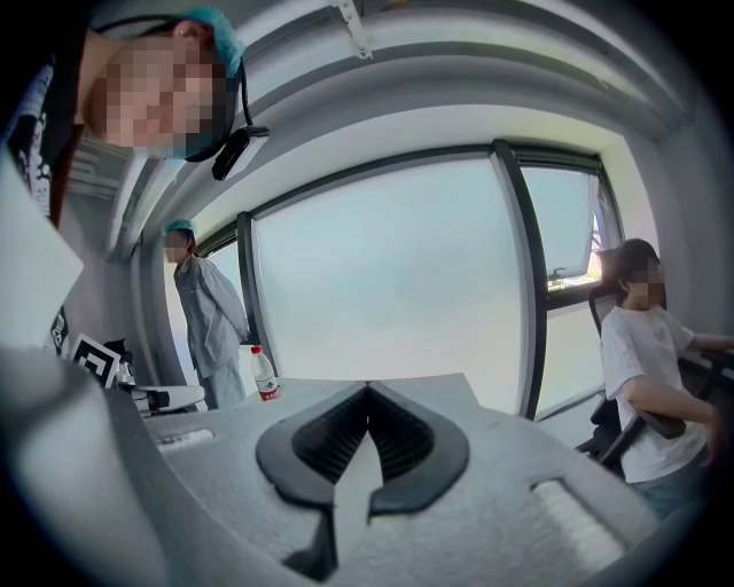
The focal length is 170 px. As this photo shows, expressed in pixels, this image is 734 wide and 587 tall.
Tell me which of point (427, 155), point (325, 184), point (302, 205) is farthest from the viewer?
point (302, 205)

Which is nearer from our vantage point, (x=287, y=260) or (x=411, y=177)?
(x=411, y=177)

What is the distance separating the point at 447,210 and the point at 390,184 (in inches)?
13.77

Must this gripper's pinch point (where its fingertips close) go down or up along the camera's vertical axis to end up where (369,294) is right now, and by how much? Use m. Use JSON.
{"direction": "up", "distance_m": 0.063}

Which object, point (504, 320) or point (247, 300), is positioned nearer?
point (504, 320)

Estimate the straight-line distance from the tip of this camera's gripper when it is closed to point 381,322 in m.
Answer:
0.85

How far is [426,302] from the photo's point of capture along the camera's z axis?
34.95 inches

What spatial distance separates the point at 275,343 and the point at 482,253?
55.48 inches

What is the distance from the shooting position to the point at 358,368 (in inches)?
39.44

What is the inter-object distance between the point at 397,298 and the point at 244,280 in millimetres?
996

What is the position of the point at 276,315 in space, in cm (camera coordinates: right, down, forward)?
(-62.9, 13.7, 110.1)

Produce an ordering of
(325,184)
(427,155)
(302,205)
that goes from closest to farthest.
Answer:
(427,155) → (325,184) → (302,205)

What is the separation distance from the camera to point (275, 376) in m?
1.10

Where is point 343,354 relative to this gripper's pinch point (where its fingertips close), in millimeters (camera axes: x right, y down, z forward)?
(-148, 305, 907)

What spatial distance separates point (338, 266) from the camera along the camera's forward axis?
0.97 metres

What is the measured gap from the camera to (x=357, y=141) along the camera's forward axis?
641 millimetres

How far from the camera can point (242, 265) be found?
1.01 metres

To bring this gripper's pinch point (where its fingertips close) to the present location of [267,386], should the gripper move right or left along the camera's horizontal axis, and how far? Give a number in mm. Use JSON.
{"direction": "left", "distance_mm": 295}

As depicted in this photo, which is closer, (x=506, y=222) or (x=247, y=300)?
(x=506, y=222)

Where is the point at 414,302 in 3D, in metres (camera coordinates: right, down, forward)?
(0.241, 0.033, 0.901)

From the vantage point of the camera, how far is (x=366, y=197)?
2.986 ft

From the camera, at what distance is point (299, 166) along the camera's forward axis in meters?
0.73

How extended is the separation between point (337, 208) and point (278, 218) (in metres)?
0.44

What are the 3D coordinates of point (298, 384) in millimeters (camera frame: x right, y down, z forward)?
(-285, 360, 631)

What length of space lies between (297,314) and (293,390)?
55.9 centimetres

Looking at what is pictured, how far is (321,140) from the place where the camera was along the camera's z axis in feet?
1.94

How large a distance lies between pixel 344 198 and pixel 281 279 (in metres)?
0.65
